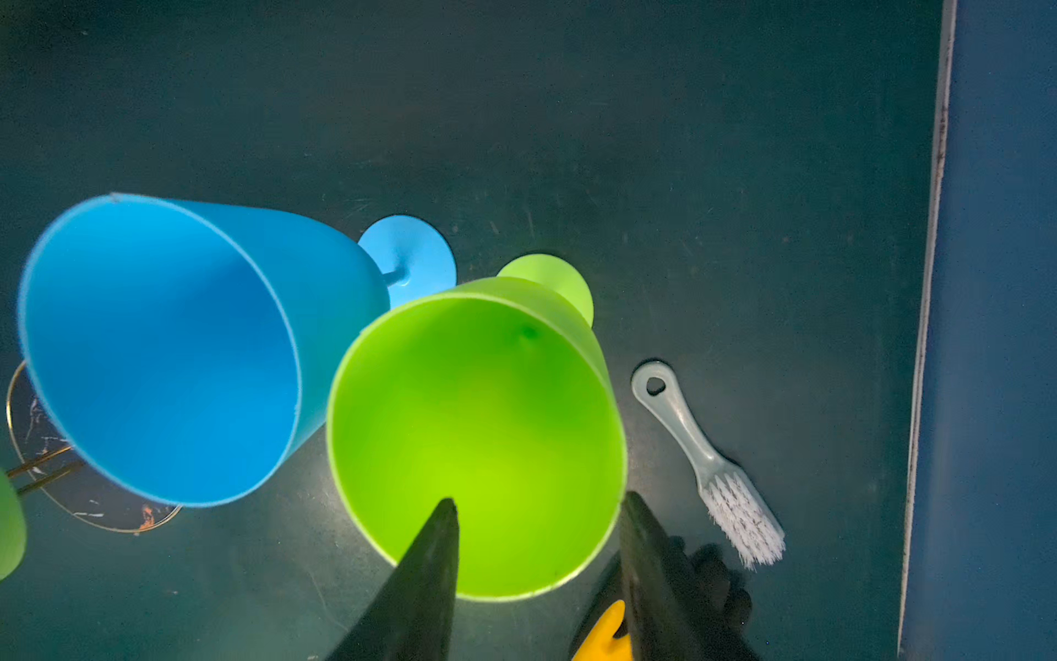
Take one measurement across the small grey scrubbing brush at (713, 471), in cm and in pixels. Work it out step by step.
Physical size: about 16.6 cm
Endpoints: (642, 364), (773, 562)
Size in the image = sqrt((773 - 642)^2 + (562 - 364)^2) = 237 px
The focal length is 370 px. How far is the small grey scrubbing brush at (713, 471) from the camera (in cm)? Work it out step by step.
Depth = focal length * physical size / size in the image = 370 * 16.6 / 237 = 25.9 cm
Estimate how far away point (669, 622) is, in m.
0.063
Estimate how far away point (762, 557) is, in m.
0.269
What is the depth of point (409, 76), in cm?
23.8
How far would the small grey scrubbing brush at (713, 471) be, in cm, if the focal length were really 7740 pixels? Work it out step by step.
Depth = focal length * physical size / size in the image = 7740 * 16.6 / 237 = 542.1 cm
